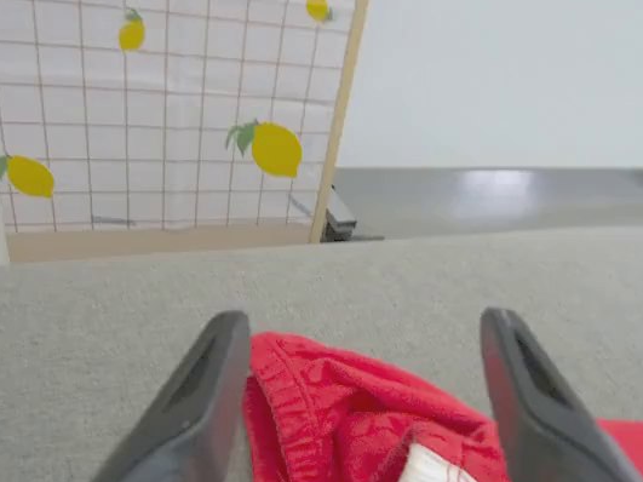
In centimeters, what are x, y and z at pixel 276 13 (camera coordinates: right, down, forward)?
(-5.7, -29.1, 78.3)

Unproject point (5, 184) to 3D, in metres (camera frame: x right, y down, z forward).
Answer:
(-0.412, -0.074, 0.787)

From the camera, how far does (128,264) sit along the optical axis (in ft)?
1.20

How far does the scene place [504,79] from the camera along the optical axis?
117.6 cm

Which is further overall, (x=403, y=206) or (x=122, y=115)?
(x=403, y=206)

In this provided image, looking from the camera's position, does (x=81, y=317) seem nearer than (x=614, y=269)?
Yes

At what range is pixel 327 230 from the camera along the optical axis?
1029 millimetres

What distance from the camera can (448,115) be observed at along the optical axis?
1181 mm

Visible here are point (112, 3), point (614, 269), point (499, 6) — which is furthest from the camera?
point (499, 6)

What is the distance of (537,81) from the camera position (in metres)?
1.21

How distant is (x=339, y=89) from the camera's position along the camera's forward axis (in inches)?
34.27

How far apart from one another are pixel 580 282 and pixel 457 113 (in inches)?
31.55

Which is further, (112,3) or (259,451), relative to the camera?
(112,3)

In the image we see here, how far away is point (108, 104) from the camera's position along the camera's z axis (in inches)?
30.48

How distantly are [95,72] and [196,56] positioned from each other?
0.12 meters

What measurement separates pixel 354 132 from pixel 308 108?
271 mm

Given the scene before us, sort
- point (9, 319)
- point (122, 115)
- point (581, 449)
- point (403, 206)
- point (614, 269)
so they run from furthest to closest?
1. point (403, 206)
2. point (122, 115)
3. point (614, 269)
4. point (9, 319)
5. point (581, 449)

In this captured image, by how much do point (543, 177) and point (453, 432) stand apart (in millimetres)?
1355

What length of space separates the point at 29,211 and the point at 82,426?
2.140 feet

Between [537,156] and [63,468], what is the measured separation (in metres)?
1.27

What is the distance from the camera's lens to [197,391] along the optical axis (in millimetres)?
87

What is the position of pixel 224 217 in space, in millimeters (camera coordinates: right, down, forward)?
(-150, -37, 928)

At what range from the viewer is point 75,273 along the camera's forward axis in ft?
1.15
